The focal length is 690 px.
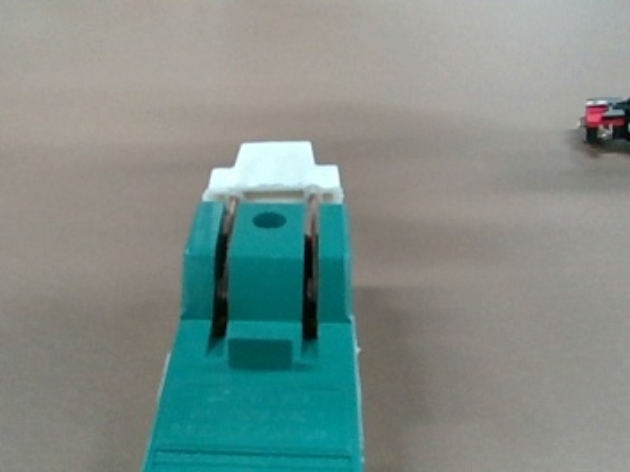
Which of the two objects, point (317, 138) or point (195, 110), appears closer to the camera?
point (317, 138)

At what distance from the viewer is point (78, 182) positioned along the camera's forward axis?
0.299m

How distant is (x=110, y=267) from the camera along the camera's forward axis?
242 mm

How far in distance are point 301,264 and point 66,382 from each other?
81 mm

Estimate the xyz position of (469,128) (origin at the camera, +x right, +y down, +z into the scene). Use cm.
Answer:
(7.9, -5.5, 36.2)

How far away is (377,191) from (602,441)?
147mm

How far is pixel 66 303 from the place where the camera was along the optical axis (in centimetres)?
22.3

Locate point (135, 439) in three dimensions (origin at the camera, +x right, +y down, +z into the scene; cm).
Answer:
(-4.7, 5.3, 17.3)

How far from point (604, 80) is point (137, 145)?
284 mm

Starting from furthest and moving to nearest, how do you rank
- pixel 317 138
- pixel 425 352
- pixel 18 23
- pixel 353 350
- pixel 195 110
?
pixel 18 23 > pixel 195 110 > pixel 317 138 > pixel 425 352 > pixel 353 350

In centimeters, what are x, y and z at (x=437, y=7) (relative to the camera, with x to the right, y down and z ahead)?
(10.2, -19.1, 59.1)

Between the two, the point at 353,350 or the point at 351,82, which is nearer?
the point at 353,350

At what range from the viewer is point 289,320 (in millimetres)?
165

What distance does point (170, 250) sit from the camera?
0.834 ft

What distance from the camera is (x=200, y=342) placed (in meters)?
0.158

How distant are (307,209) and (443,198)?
0.407 ft

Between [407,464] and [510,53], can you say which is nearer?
[407,464]

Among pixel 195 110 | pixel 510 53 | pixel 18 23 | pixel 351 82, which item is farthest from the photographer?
pixel 18 23

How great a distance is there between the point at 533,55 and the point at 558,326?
0.303 m

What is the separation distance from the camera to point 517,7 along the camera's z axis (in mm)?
591

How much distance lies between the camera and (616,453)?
175 millimetres

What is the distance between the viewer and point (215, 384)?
14.6 centimetres

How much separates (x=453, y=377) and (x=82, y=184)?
0.612 feet
